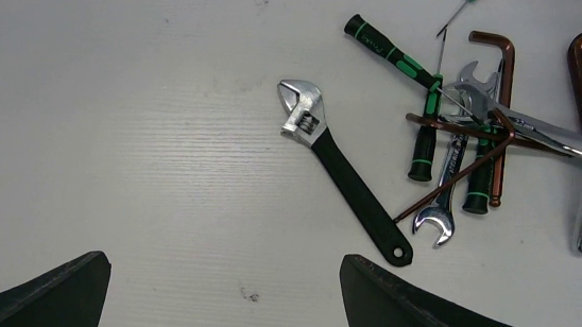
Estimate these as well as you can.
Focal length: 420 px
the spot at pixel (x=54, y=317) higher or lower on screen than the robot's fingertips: lower
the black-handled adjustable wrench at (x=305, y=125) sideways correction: 6.1 centimeters to the right
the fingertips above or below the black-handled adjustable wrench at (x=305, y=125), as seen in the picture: below
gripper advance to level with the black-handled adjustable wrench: 20.5 centimeters
